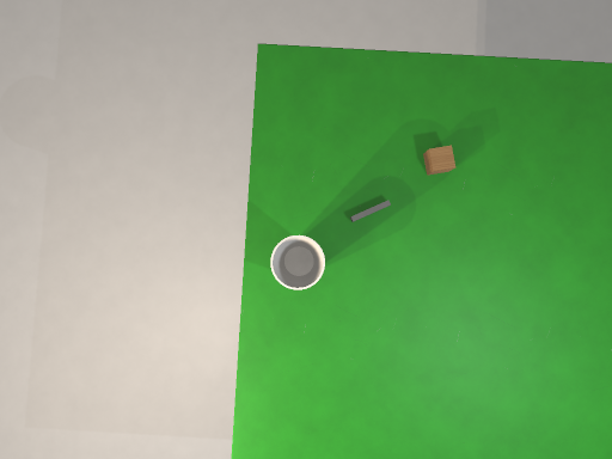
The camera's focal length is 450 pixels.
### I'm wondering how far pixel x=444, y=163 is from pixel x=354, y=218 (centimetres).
16.4 centimetres.

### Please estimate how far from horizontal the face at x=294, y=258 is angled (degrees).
0 deg.

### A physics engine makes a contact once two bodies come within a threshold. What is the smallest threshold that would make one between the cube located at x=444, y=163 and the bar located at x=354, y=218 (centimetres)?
7.9 centimetres.

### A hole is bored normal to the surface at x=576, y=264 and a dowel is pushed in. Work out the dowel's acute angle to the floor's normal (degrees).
0 deg.

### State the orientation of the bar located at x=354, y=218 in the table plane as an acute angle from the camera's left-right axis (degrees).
24 deg.

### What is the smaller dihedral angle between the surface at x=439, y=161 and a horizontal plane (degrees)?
1 deg.

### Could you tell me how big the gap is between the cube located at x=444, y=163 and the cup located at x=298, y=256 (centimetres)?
22.2 centimetres.

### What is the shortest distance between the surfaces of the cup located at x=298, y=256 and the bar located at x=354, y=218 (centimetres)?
7.9 centimetres.

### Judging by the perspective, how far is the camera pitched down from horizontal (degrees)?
87 deg.

